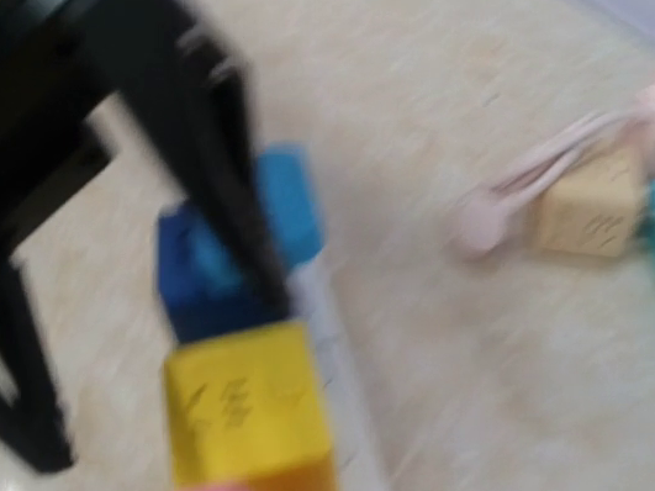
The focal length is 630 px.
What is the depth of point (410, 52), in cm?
56.0
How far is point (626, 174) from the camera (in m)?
0.349
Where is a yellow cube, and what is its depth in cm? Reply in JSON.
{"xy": [243, 395], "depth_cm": 23.0}
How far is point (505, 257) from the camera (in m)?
0.388
